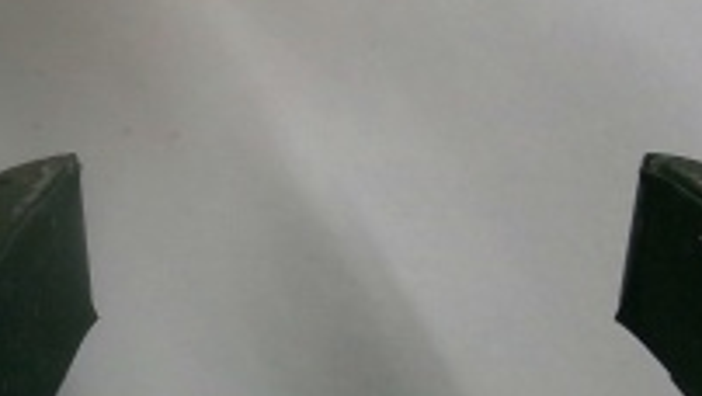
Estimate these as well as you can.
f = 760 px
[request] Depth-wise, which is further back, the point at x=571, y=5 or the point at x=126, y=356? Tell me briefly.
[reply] The point at x=571, y=5 is further away.
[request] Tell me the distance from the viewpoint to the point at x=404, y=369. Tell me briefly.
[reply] About 6.0 inches.
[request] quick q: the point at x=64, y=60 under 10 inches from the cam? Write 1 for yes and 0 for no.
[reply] 1
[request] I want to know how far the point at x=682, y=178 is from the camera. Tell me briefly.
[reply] It's roughly 3.5 inches from the lens.
